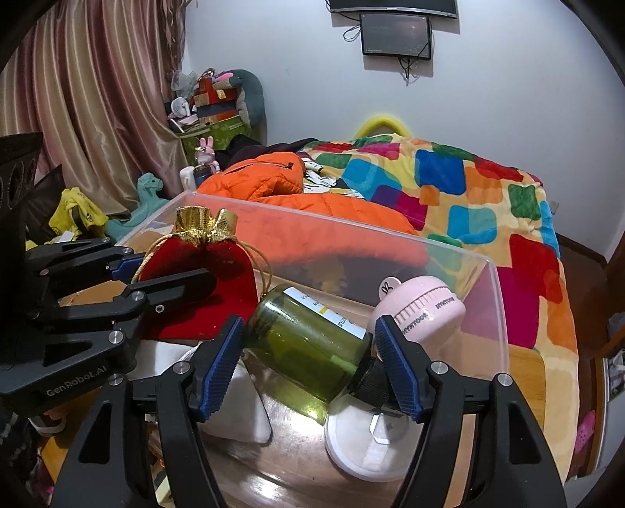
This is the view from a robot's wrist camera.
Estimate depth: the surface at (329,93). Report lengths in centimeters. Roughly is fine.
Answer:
130 centimeters or so.
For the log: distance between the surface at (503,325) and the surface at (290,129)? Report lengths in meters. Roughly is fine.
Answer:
Just about 1.81 meters.
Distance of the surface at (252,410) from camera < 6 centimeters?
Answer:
no
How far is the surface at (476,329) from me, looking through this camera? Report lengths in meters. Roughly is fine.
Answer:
0.11 meters from the camera.
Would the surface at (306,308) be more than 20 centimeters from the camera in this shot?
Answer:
no
